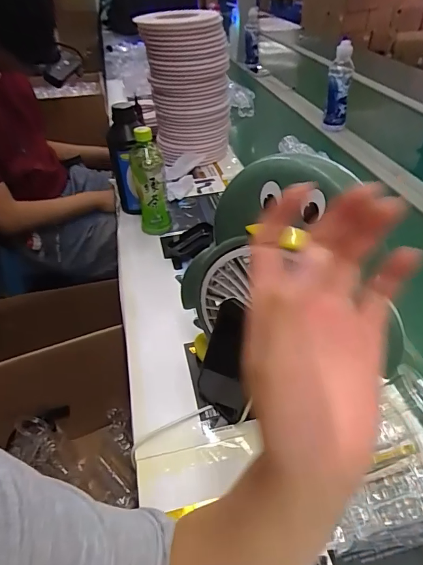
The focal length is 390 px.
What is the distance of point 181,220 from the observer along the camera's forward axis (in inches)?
33.57

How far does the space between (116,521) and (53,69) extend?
940 mm

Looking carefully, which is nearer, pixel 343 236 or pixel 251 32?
pixel 343 236

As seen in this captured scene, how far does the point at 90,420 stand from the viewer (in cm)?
85.7

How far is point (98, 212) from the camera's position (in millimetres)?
1121

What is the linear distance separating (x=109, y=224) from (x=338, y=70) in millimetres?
770

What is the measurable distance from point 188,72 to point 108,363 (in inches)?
27.30

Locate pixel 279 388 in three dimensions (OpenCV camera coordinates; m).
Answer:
(0.029, 0.045, 0.164)

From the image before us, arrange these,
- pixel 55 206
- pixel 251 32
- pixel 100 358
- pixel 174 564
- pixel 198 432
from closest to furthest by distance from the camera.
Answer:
1. pixel 174 564
2. pixel 198 432
3. pixel 100 358
4. pixel 55 206
5. pixel 251 32

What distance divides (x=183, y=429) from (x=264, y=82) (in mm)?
1441

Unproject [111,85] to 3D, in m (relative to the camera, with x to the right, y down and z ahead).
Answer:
(-0.475, -0.929, 1.846)

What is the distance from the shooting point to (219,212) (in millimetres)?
433

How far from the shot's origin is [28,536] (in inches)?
9.31

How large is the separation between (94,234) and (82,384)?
0.454 m

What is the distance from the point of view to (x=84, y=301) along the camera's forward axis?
1261mm

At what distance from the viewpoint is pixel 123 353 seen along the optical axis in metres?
0.805

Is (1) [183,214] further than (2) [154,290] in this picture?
Yes

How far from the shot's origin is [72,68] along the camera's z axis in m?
0.933

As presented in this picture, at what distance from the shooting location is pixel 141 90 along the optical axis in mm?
1551

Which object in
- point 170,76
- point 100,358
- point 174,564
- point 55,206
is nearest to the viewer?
point 174,564

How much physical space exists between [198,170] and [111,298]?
508 millimetres

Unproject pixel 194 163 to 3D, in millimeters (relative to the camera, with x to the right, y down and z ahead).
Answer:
(-45, -306, 1004)
